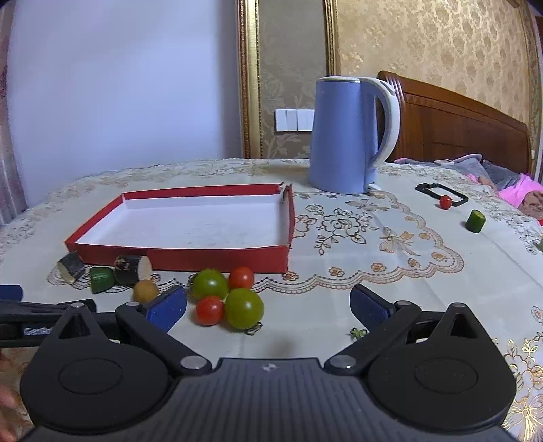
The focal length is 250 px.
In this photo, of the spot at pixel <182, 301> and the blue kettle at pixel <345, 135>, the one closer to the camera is the spot at pixel <182, 301>.
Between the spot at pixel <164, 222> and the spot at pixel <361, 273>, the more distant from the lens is the spot at pixel <164, 222>.
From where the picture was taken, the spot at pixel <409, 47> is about nine hundred one millimetres away.
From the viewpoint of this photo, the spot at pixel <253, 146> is nine hundred fifty-three millimetres away.
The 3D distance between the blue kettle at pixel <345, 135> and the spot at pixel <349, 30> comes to eight hundred thirty-eight millimetres.
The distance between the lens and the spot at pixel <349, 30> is eight hundred forty millimetres.
